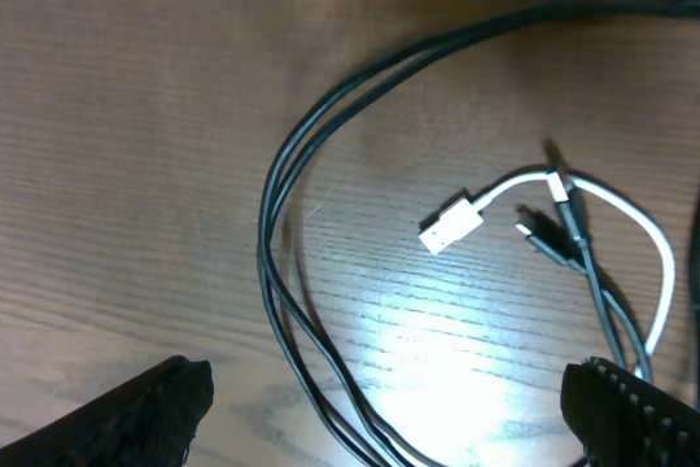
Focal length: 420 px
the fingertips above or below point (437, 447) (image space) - above
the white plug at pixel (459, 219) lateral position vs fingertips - 3.1 cm to the right
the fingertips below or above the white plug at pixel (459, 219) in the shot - below
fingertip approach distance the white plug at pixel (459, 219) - 9.8 cm
